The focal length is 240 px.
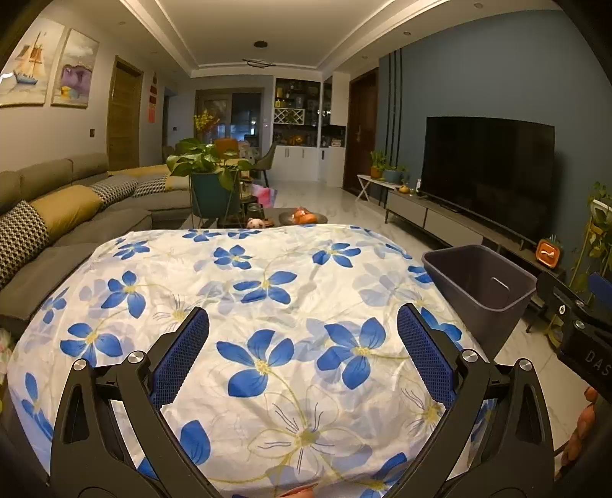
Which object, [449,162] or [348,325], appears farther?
[449,162]

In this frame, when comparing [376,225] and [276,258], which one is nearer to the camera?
[276,258]

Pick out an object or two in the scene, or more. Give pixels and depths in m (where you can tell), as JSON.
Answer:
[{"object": "grey sofa", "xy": [95, 228]}, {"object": "cloth", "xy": [249, 307], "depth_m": 0.282}, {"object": "potted plant", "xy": [209, 180], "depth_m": 0.662}]

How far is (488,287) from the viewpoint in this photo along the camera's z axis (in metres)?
0.452

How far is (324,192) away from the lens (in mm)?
3957

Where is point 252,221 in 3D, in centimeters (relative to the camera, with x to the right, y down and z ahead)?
(-19.6, -8.6, 86.4)

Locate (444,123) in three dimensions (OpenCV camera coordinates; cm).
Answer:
(133.6, -115.2, 170.7)

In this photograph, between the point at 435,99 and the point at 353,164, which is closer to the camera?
the point at 435,99

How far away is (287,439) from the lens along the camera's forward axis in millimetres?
152

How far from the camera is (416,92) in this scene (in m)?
2.150

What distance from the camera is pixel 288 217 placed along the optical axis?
108.5 cm

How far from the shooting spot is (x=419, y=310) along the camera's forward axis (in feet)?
0.869

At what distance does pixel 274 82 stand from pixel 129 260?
16.904 ft

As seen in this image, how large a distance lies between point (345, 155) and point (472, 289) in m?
4.376

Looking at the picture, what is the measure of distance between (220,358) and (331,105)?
15.779ft

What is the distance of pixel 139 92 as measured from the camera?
7.452 feet

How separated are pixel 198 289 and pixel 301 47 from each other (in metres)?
4.334

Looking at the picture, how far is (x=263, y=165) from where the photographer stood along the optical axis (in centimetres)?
353.5
